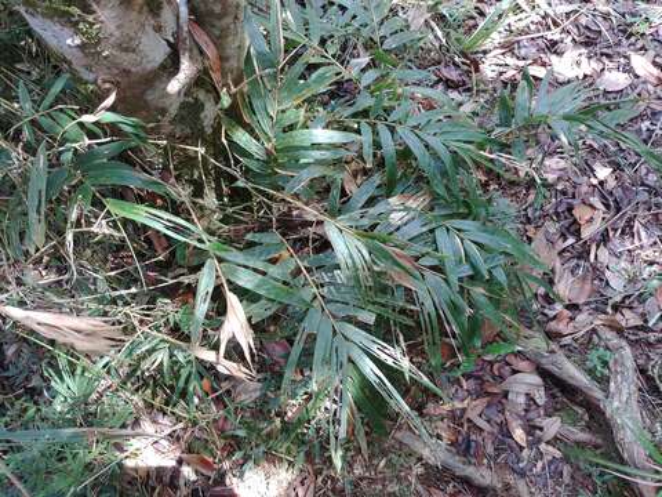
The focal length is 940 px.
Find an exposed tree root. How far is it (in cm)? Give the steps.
Pixel: (448, 460)
Opposite edges: (395, 434), (499, 488)
Size in pixels = √((499 - 395)² + (488 - 434)²) = 117 px
Real size ≈ 25.5 cm
Depth = focal length × real size / size in pixels = 940 × 25.5 / 117 = 204.9 cm
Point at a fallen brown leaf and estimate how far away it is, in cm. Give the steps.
Pixel: (221, 362)
Opposite edges: (189, 347), (250, 377)
Size in pixels = √((250 - 189)² + (377 - 347)²) = 68 px
Real size ≈ 12.7 cm
Depth = focal length × real size / size in pixels = 940 × 12.7 / 68 = 175.6 cm
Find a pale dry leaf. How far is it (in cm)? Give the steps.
Pixel: (237, 327)
Opposite edges: (229, 291), (251, 366)
Size in pixels = √((251 - 229)² + (366 - 291)²) = 78 px
Real size ≈ 14.1 cm
Depth = focal length × real size / size in pixels = 940 × 14.1 / 78 = 169.9 cm
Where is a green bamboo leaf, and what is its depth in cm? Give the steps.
Pixel: (159, 221)
Opposite edges: (105, 200), (208, 243)
Size in pixels = √((208 - 105)² + (243 - 200)²) = 112 px
Real size ≈ 21.7 cm
Depth = focal length × real size / size in pixels = 940 × 21.7 / 112 = 182.1 cm
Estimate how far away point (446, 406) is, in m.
2.11
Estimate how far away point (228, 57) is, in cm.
184.0
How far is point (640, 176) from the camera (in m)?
2.35
